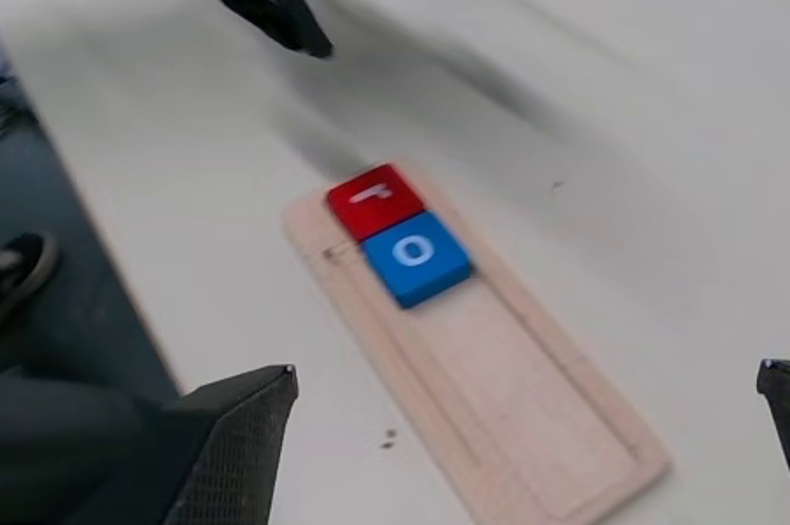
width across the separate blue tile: 30 millimeters
